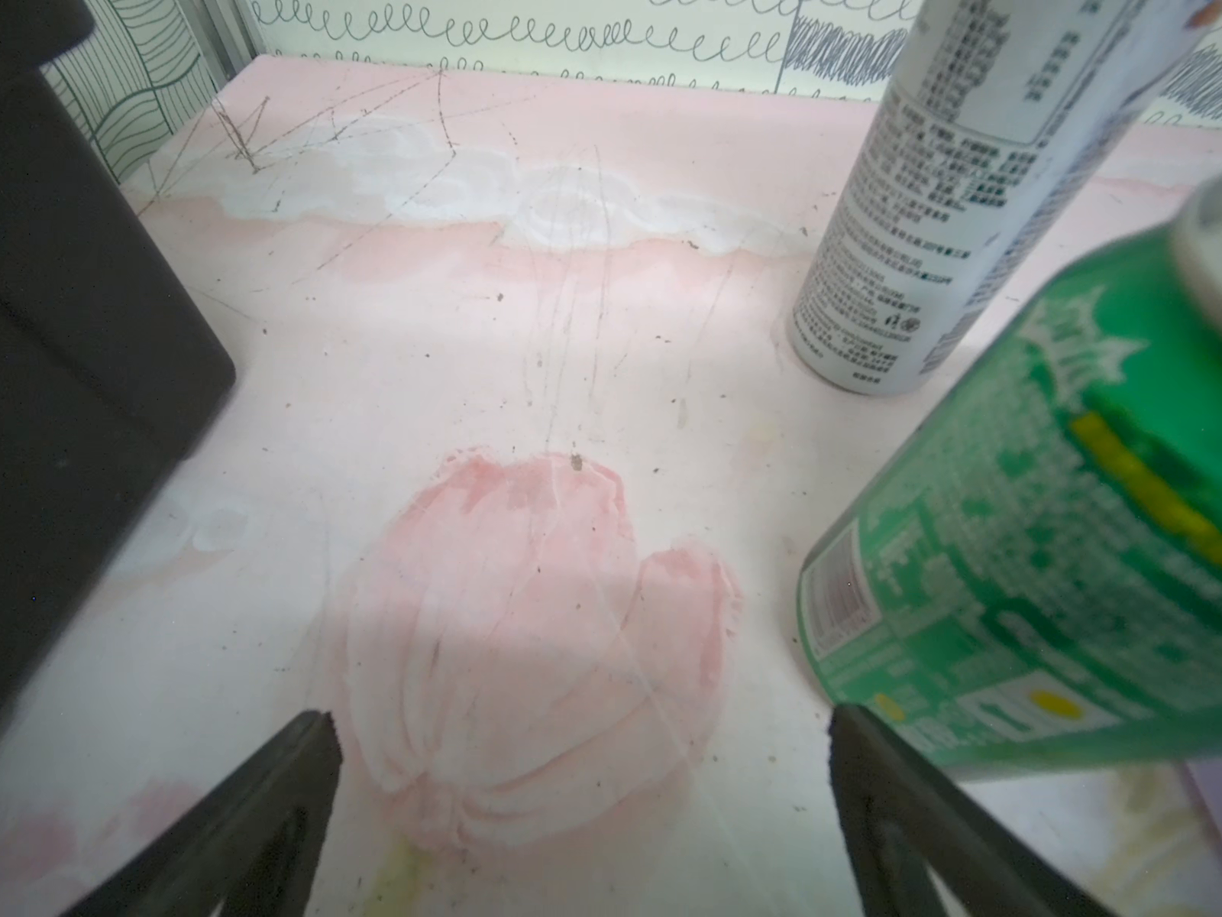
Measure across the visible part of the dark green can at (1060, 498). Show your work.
Physical size ≈ 7.7 cm
Edge pixels: (1060, 273), (1060, 766)
Size in the image = 766 - 273 = 493 px
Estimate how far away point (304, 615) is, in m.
0.150
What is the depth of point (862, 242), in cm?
16.0
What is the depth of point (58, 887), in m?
0.116
